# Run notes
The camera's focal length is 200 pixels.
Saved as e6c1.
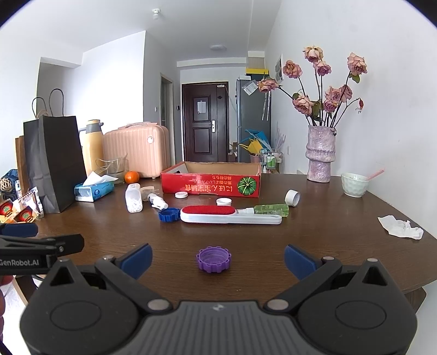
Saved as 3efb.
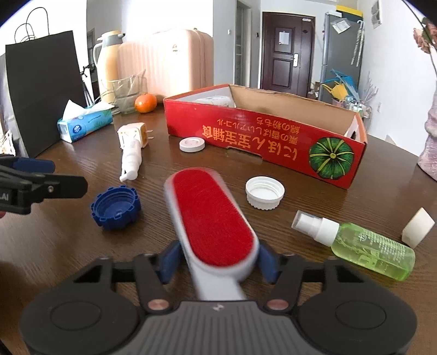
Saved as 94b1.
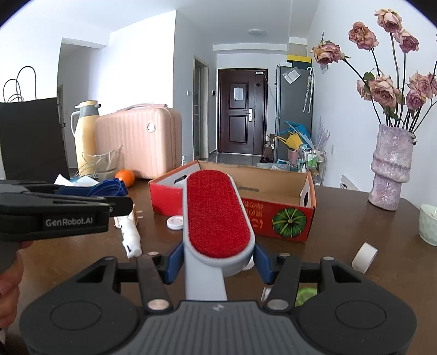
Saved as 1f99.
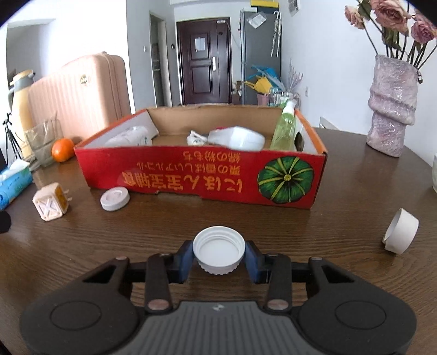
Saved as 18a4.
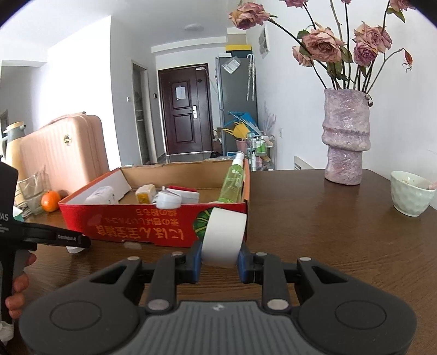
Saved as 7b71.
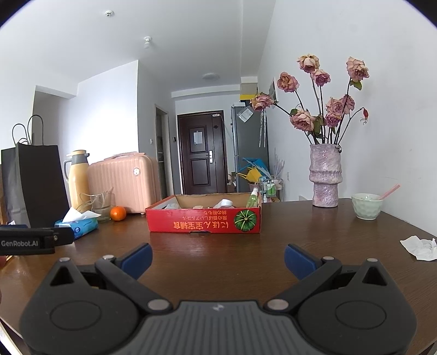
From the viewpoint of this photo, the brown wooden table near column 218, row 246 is 46 centimeters away.
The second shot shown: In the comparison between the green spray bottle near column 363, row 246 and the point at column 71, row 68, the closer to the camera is the green spray bottle near column 363, row 246.
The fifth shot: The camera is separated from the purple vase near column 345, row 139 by 40 centimeters.
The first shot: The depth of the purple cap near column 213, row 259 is 32 centimeters.
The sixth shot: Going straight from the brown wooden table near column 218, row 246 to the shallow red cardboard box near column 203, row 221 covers 10 centimeters.
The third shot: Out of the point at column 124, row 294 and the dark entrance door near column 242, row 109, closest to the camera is the point at column 124, row 294.
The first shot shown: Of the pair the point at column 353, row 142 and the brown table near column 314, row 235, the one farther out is the point at column 353, row 142.
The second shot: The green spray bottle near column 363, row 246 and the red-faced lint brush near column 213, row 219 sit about 13 centimeters from each other.
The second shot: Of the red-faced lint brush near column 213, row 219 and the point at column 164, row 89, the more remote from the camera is the point at column 164, row 89.
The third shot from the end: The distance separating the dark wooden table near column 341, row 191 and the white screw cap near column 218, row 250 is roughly 21 centimeters.
